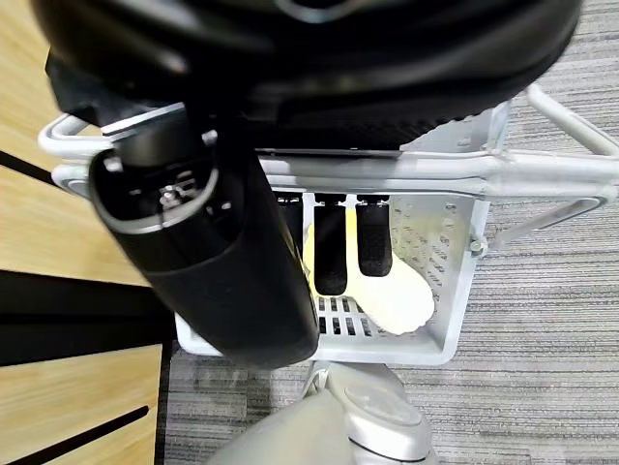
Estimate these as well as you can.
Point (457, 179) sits 4 in from the camera.
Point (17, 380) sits 12 in from the camera.
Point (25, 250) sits 12 in from the camera.
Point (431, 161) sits 4 in from the camera.
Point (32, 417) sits 13 in from the camera.
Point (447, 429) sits 21 in from the camera.
